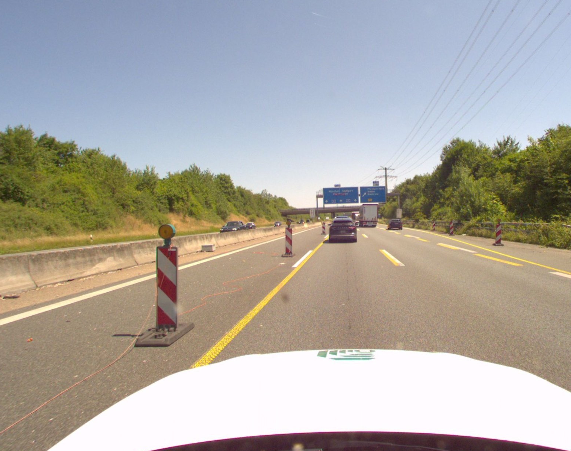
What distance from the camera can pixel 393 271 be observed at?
9732mm

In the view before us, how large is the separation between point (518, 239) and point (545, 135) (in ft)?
53.7

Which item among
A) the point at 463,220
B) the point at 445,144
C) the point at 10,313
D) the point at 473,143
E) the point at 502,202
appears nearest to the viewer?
the point at 10,313

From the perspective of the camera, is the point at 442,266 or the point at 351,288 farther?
the point at 442,266

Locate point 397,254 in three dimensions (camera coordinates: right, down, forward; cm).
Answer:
(470, 120, 1429)

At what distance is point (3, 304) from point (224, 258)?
25.6ft

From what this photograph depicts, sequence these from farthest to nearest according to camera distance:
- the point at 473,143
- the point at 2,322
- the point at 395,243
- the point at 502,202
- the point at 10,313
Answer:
1. the point at 473,143
2. the point at 502,202
3. the point at 395,243
4. the point at 10,313
5. the point at 2,322

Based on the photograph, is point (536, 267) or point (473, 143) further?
point (473, 143)

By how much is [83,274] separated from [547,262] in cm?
1412

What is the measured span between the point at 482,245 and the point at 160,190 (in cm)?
6019

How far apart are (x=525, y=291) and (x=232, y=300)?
19.3ft

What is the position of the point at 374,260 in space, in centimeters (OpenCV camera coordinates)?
(324, 124, 1239)

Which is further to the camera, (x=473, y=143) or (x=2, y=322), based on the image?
(x=473, y=143)

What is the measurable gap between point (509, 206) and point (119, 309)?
109 feet

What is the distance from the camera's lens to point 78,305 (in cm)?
728

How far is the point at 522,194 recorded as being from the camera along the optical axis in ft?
89.7

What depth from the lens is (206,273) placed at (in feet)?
35.4

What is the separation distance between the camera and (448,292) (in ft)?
22.4

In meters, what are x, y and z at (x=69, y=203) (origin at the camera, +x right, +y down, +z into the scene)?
(-23.31, -2.45, 44.08)

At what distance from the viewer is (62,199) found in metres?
43.4

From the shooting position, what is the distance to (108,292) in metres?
8.39

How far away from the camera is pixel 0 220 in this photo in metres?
34.1

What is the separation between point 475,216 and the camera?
33017 millimetres
